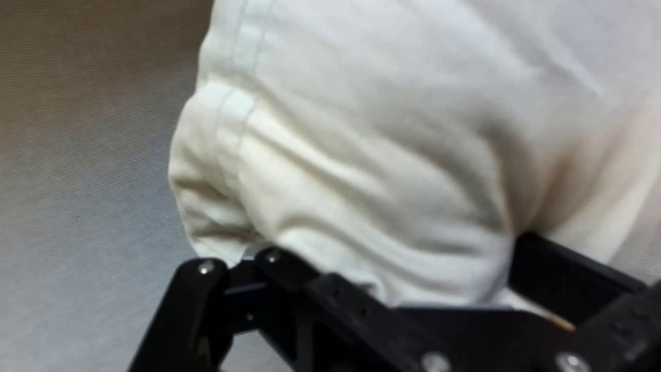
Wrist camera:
Depth comparison between the point at 606,327 and the point at 108,350: which is farther?
Answer: The point at 108,350.
Depth comparison between the point at 399,219 and the point at 246,354: which is farther?
Answer: The point at 246,354.
Depth comparison between the point at 451,279 and the point at 330,277: which is farther?
Answer: The point at 451,279.
